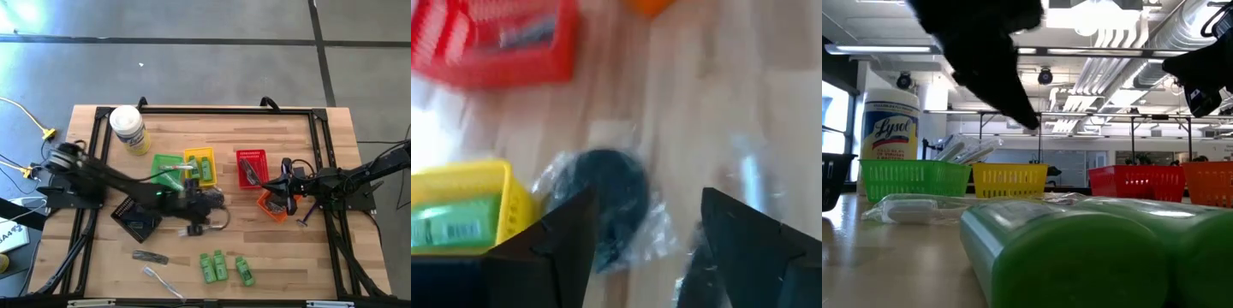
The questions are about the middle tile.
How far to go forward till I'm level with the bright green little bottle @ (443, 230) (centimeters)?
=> 6.2cm
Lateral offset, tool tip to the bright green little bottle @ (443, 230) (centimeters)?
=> left by 13.4cm
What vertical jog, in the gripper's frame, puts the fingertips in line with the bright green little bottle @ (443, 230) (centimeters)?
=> down by 5.7cm
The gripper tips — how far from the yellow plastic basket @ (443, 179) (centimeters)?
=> 14.6cm
